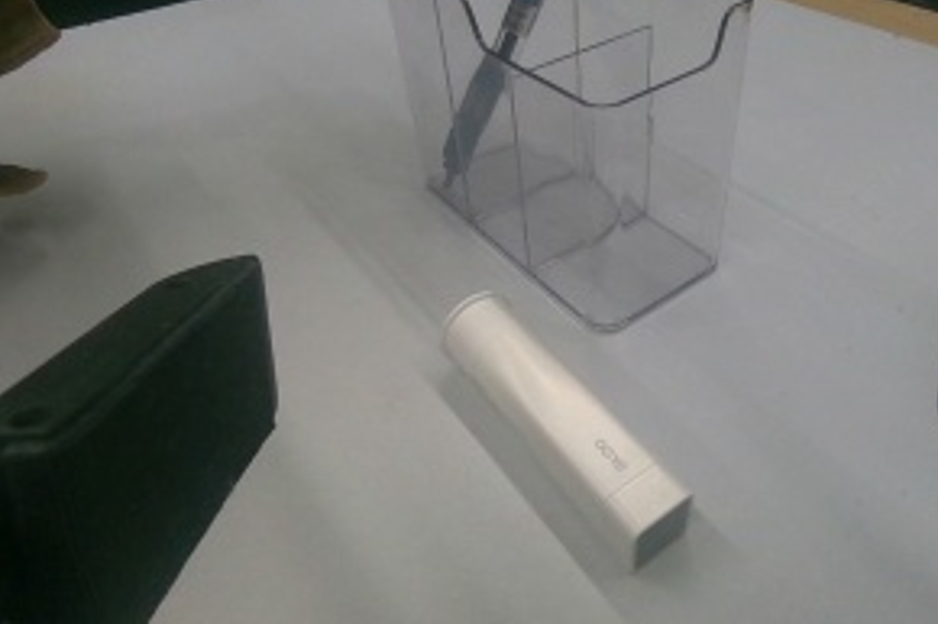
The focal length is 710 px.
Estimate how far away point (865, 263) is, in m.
0.258
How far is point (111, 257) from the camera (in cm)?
29.2
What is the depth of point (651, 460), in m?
0.175
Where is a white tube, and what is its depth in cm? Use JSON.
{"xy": [599, 467], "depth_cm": 17.5}
